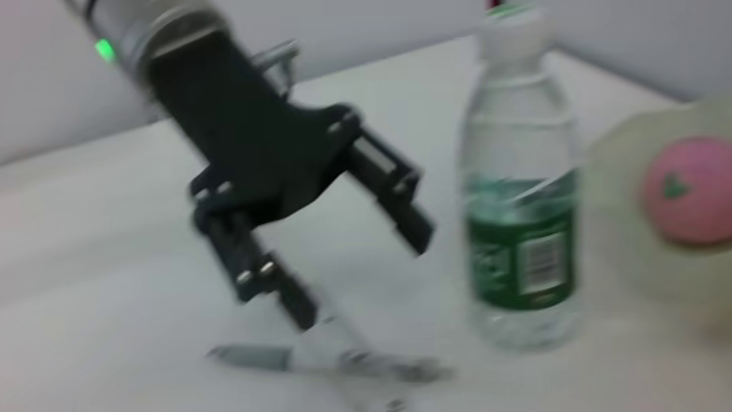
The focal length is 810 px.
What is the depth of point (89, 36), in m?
0.836
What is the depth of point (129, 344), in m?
0.517
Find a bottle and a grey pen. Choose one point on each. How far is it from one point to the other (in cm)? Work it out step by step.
Bottle: pixel (519, 156), depth ≈ 39.0 cm
Grey pen: pixel (260, 357), depth ≈ 47.2 cm
Offset in the image plane ≈ 17.2 cm
Depth offset = 47.2 − 39.0 = 8.2 cm
Straight-line distance = √(offset in the image plane² + depth offset²) = √(17.2² + 8.2²) = 19.1 cm
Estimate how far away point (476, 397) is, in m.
0.420
